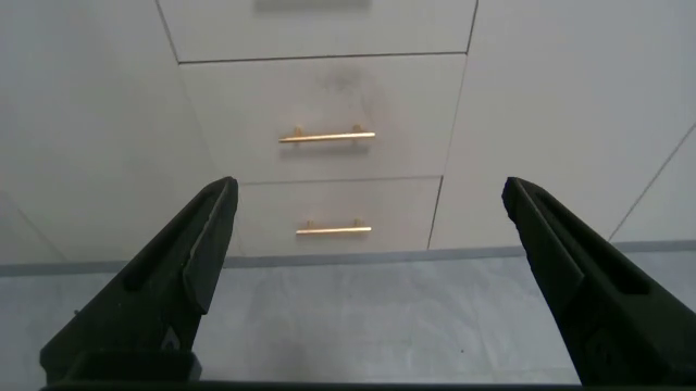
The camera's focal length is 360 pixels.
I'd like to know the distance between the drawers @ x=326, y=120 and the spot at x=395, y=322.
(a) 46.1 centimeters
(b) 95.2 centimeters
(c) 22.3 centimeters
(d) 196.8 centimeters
(a) 46.1 centimeters
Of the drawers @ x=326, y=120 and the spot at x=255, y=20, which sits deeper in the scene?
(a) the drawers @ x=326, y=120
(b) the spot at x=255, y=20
(a) the drawers @ x=326, y=120
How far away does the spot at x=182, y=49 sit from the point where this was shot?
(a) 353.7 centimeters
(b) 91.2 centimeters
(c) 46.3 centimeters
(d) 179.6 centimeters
(c) 46.3 centimeters
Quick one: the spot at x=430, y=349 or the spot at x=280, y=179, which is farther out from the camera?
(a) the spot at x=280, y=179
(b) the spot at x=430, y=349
(b) the spot at x=430, y=349
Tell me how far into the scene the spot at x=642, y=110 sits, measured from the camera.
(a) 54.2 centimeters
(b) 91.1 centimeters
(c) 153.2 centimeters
(a) 54.2 centimeters
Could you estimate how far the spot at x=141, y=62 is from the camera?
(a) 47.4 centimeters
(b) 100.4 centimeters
(a) 47.4 centimeters
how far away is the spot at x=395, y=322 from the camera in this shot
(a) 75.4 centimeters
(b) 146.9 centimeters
(a) 75.4 centimeters
